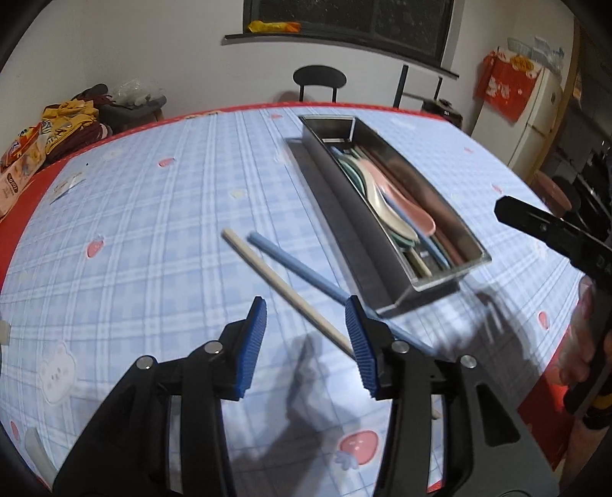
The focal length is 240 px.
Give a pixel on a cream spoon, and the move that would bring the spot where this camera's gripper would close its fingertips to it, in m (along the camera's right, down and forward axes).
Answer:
(386,210), offset (0.073, -0.066, 0.075)

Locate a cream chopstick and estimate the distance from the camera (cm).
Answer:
(283, 289), 16.9 cm

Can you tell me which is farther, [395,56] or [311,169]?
[395,56]

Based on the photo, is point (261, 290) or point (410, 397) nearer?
point (410, 397)

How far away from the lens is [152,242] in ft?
0.613

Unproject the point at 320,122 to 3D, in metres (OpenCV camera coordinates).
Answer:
(0.021, -0.181, 0.314)

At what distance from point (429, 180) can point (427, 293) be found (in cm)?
19.9

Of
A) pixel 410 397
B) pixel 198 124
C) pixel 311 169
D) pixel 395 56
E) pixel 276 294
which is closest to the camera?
pixel 410 397

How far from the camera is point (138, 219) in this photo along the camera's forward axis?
20.4cm

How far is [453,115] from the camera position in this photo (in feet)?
3.263

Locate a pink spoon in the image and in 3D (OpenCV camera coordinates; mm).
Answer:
(418, 220), at (107, -24, 206)

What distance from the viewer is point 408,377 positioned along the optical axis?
0.061m

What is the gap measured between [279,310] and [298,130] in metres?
0.312

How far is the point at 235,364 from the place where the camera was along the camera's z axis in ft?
0.230

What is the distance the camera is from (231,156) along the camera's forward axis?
29.1 cm

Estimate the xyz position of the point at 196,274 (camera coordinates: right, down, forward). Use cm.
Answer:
(-8.7, 2.3, 17.1)

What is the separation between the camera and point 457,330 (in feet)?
0.508

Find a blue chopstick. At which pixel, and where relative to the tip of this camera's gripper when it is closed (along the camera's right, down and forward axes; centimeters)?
(302, 268), offset (-0.3, -1.7, 5.1)

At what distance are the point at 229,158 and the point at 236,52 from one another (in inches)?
38.85

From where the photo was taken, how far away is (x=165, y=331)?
0.453 ft

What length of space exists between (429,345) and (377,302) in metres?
0.054

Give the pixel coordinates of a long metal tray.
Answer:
(364,224)

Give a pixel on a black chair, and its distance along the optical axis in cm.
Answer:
[319, 78], 88.7 cm
